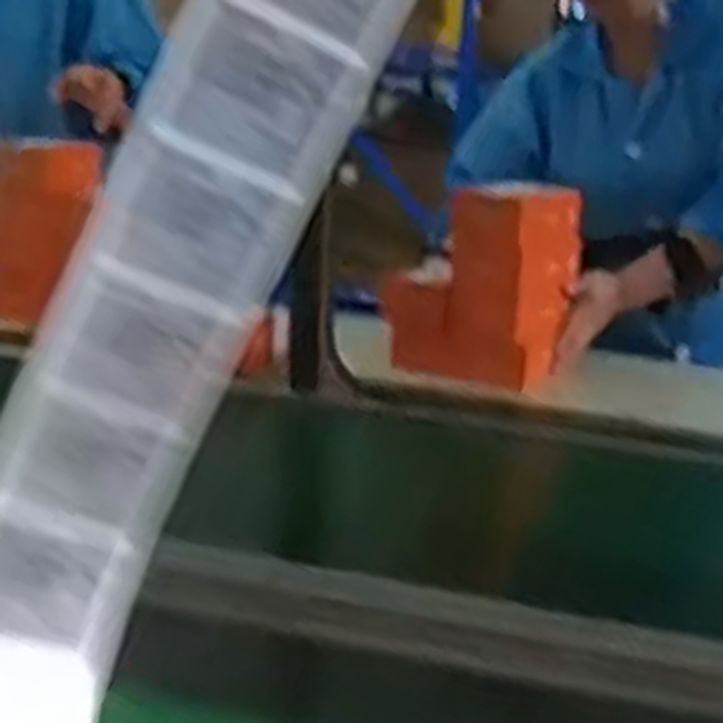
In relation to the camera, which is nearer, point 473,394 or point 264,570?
point 264,570

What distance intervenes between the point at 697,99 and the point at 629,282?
238mm

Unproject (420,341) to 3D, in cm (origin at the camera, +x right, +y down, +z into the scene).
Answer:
(7.1, -2.3, 146.0)

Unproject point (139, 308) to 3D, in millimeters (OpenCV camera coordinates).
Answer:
(-58, -13, 324)

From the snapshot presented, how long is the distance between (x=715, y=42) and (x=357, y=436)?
64.3 cm

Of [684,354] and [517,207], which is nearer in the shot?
[517,207]

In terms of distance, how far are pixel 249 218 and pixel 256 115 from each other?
1.09 inches

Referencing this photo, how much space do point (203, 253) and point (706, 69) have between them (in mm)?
1318

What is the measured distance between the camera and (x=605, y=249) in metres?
1.615

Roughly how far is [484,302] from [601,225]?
283 millimetres

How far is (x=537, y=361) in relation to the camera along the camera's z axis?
1492 mm

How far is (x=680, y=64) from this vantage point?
1.535 metres

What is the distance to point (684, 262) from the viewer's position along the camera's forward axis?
156.3 cm

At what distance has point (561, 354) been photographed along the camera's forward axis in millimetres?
1524

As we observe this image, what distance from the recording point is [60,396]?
0.329 meters

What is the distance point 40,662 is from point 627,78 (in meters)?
1.391

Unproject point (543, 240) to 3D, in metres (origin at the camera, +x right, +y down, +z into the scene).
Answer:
(0.212, -0.140, 1.422)

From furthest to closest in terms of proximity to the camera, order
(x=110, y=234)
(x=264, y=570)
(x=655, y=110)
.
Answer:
1. (x=655, y=110)
2. (x=264, y=570)
3. (x=110, y=234)

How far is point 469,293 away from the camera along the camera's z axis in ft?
4.683

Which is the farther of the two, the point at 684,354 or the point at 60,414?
the point at 684,354

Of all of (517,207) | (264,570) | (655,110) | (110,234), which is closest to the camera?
(110,234)

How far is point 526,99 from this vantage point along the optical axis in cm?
168.6

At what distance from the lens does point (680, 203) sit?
1.555 m
